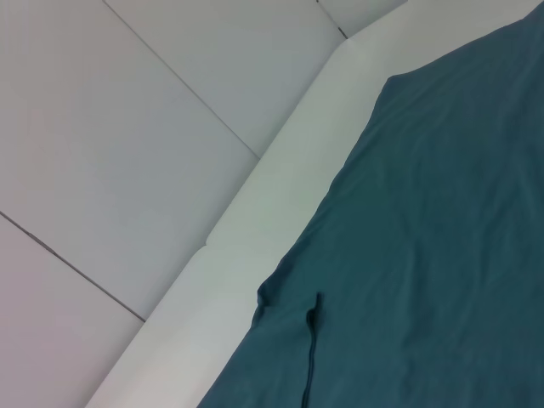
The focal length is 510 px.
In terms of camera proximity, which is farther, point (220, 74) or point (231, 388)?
point (220, 74)

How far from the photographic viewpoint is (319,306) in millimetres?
498

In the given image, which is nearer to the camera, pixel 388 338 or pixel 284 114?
pixel 388 338

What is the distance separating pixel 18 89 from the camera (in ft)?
2.606

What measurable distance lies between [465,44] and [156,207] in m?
0.552

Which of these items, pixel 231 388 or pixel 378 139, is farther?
pixel 378 139

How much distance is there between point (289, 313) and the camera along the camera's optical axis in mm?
523

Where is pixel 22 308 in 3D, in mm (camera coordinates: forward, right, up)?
(775, -378, -153)

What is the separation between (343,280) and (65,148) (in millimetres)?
545

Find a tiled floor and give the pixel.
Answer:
(127, 127)

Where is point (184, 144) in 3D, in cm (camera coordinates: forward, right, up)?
(94.7, -16.9, 11.4)

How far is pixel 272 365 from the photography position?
0.484 m

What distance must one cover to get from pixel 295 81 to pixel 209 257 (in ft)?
1.528

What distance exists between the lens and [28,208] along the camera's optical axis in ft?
2.597

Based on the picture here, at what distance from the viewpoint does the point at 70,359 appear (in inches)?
31.64

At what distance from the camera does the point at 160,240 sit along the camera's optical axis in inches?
35.57

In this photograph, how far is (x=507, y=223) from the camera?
0.396 meters

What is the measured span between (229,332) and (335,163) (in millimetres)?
279
